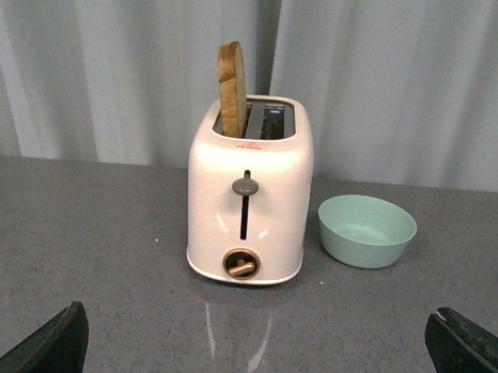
wrist image vertical delta from the gripper's centerline to the bread slice seen at column 231, row 59 = up 4 millimetres
tool tip to the toaster seen at column 248, row 182 = 290 millimetres
the bread slice seen at column 231, row 59 distance from lens = 430 millimetres
